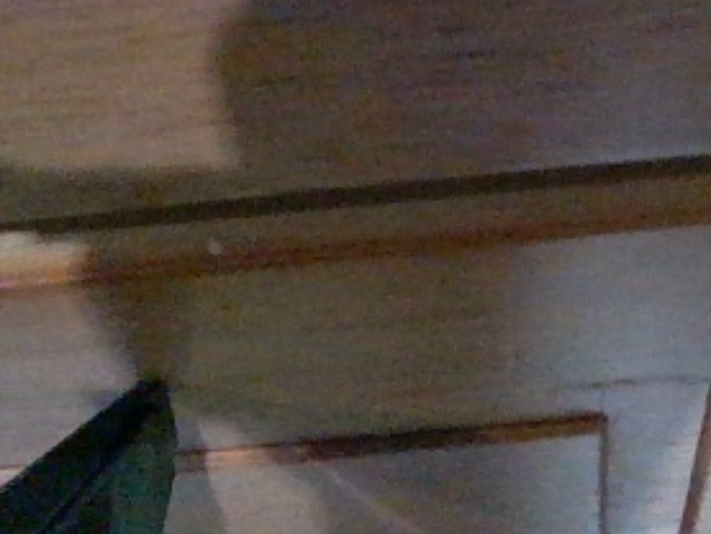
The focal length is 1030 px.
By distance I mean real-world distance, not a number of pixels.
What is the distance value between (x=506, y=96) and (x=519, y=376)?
3.7 cm

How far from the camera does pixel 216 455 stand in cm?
11.6

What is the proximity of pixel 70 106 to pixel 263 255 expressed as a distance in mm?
19

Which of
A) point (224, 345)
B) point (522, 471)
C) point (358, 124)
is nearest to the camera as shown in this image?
point (358, 124)

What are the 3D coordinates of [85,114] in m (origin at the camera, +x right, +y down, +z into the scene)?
(-0.019, -0.011, 0.075)

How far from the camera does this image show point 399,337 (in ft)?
0.307

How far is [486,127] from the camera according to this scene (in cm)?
7.3

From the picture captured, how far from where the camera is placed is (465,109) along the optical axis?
7.2cm

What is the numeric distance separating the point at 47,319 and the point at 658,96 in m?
0.055

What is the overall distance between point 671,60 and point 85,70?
4.0cm

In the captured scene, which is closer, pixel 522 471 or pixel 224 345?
pixel 224 345

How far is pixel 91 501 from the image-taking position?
0.286 feet

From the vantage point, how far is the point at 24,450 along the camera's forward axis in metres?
0.114

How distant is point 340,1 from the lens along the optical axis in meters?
0.066

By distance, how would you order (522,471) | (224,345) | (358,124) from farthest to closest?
(522,471) → (224,345) → (358,124)

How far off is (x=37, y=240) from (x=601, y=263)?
0.152 ft

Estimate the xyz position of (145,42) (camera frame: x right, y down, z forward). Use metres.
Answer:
(-0.014, -0.015, 0.070)

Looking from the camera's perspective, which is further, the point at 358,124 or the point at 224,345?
the point at 224,345

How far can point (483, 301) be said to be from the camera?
0.088 meters

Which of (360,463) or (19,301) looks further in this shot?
(360,463)

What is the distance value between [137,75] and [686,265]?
0.046 m

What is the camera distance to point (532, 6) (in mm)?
65

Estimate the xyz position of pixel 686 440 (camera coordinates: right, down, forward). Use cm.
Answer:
(3.7, 1.9, 11.2)
